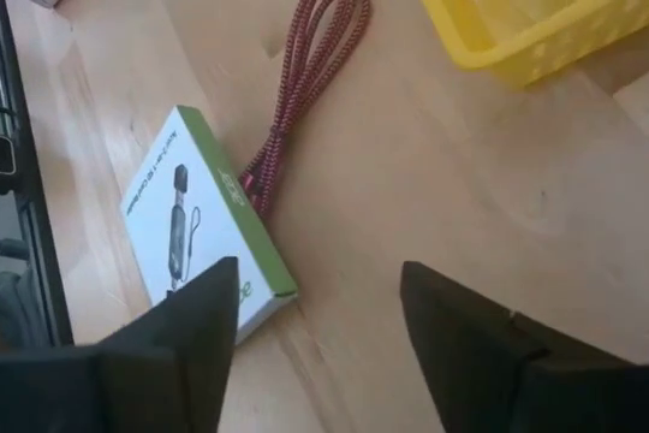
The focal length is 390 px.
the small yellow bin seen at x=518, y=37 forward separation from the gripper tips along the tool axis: 7 millimeters.
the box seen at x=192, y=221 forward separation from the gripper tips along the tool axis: 81 millimeters.
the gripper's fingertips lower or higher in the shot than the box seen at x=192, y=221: Lower.
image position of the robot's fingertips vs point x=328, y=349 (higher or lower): Higher.
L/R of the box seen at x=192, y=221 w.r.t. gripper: Left.
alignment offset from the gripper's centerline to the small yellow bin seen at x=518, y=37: Right 43 millimeters, then up 63 millimeters.
